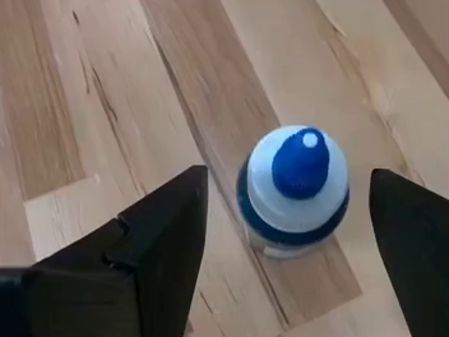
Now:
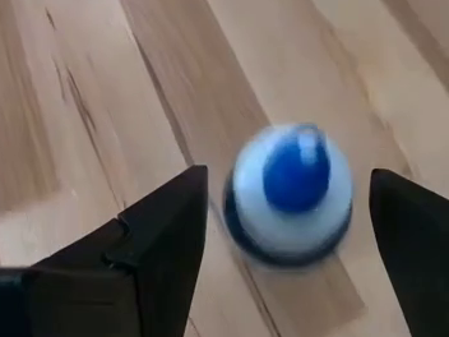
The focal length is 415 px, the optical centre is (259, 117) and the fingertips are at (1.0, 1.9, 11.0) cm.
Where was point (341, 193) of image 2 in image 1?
[338, 184]
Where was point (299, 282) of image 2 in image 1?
[300, 261]
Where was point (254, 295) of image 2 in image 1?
[259, 273]
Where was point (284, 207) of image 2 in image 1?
[289, 198]
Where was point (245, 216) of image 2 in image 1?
[256, 203]
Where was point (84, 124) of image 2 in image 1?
[107, 116]
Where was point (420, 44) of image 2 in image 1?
[420, 47]
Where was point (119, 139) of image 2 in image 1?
[139, 131]
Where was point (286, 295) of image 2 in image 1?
[288, 273]
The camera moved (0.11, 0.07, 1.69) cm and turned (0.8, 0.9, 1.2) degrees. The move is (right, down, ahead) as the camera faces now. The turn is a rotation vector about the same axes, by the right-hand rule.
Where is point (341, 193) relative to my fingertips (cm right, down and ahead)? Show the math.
In image 1: (338, 184)
Lens distortion: small
Corrected for the turn = (338, 184) rotated by (-0.8, -0.9, -1.2) degrees = (333, 188)
Shift in x = 333 - 341 = -8 px, too small to triangulate
Depth: about 9.0 cm
Right of the camera = (x - centre x) * depth / focal length = (341 - 259) * 9.0 / 415 = 1.8 cm
Down from the camera = (y - centre y) * depth / focal length = (193 - 117) * 9.0 / 415 = 1.6 cm
Offset = (right, down, depth) - fingertips = (1.8, 1.6, 9.0) - (1.0, 1.9, 11.0) = (0.8, -0.3, -2.0) cm
If I closed now, would that point be between the fingertips? yes
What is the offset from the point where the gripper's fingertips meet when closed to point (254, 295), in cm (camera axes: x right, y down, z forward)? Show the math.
In image 1: (259, 273)
Lens distortion: small
Corrected for the turn = (259, 273) rotated by (-0.8, -0.9, -1.2) degrees = (256, 280)
Shift in y = 280 - 295 = -15 px
Pixels from centre = 280 - 117 = 163 px
Depth = (focal length * move down - pixels from centre * move ahead) / shift = (415 * 0.07 - 163 * 1.69) / (-15) = (29.05 - 275.47) / (-15) = -246.42 / (-15) = 16.4 cm
Right of the camera = (x - centre x) * depth / focal length = (254 - 259) * 16.4 / 415 = -0.2 cm
Down from the camera = (y - centre y) * depth / focal length = (295 - 117) * 16.4 / 415 = 7.0 cm
Offset = (right, down, depth) - fingertips = (-0.2, 7.0, 16.4) - (1.0, 1.9, 11.0) = (-1.2, 5.1, 5.4) cm
If I closed now, would that point be between the fingertips? no
